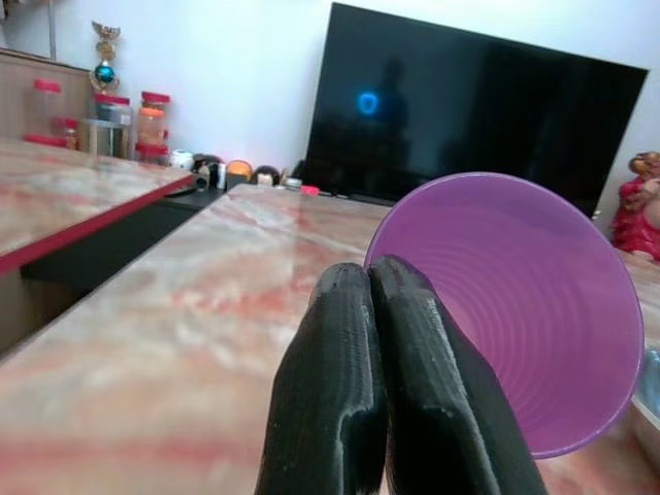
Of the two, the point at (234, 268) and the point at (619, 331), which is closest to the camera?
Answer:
the point at (619, 331)
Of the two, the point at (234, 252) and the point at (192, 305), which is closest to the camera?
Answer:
the point at (192, 305)
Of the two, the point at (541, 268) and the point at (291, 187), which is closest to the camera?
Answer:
the point at (541, 268)
